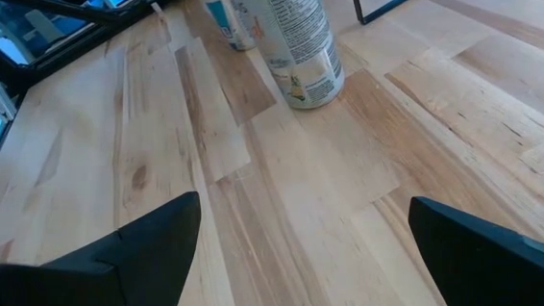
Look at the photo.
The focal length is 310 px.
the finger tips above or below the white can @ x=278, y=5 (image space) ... Below
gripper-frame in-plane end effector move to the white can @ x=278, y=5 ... Left 1.3 cm, up 7.5 cm
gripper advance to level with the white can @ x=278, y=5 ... 12.4 cm
